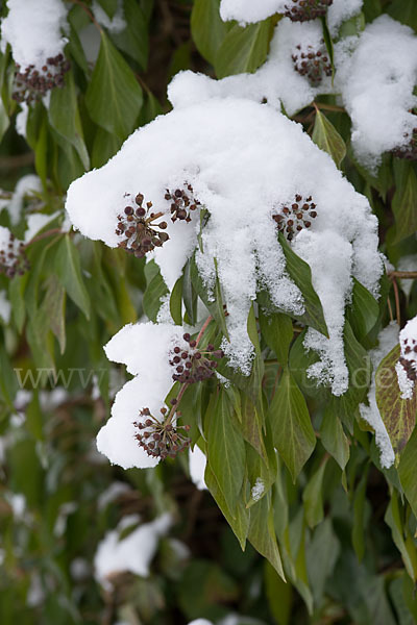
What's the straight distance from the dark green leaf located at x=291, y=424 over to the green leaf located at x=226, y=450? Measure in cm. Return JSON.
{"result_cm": 5.2}
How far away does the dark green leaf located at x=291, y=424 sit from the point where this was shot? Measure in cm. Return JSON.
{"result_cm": 68.1}
